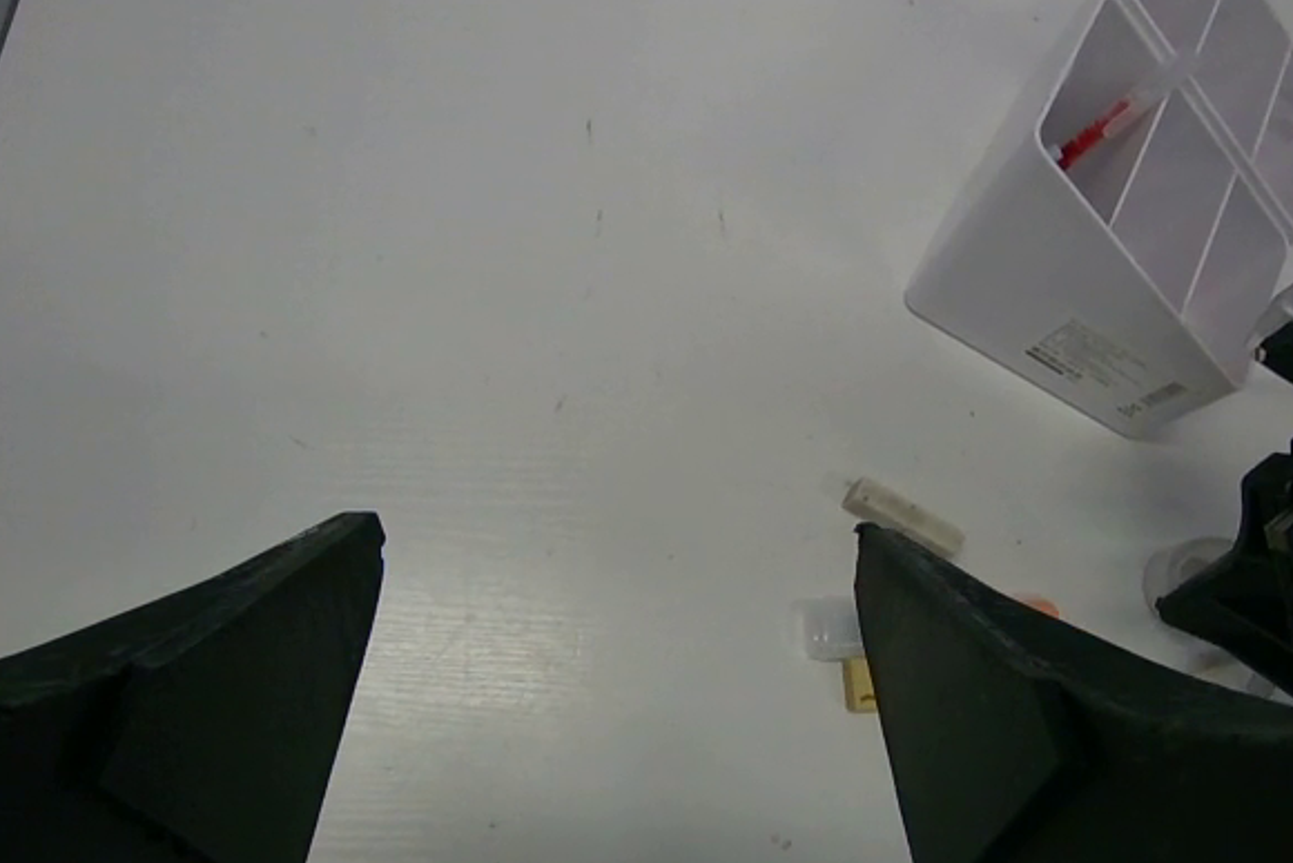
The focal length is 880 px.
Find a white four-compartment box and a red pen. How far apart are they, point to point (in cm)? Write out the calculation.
White four-compartment box: pixel (1051, 277), depth: about 38.1 cm
Red pen: pixel (1095, 128), depth: about 39.2 cm
Difference across the image: about 7.5 cm
Depth difference = 39.2 - 38.1 = 1.1 cm
Distance = sqrt(difference across the image^2 + depth difference^2) = sqrt(7.5^2 + 1.1^2) = 7.6 cm
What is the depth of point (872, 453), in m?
0.423
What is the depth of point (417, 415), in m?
0.398
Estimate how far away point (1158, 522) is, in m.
0.431
